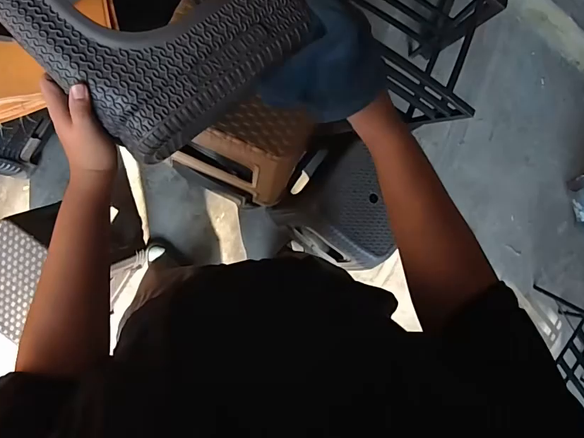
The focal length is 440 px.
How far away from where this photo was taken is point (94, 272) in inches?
17.31

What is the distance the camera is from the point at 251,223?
68.12 inches

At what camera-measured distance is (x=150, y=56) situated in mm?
375

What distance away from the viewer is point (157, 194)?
1577mm

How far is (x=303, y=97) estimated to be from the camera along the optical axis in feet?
1.526

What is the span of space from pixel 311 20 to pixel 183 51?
14.1 centimetres

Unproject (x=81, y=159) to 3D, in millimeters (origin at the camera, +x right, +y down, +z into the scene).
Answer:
(-214, -62, 408)

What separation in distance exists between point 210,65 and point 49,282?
0.280m

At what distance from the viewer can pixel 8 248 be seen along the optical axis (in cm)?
92.1

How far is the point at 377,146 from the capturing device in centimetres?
45.6

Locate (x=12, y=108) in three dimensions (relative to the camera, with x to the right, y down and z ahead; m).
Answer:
(-0.502, -0.209, 0.657)

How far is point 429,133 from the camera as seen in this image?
1695mm

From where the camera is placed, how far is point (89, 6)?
1.984 ft

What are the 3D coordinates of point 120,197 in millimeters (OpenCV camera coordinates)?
(-654, -85, 1573)
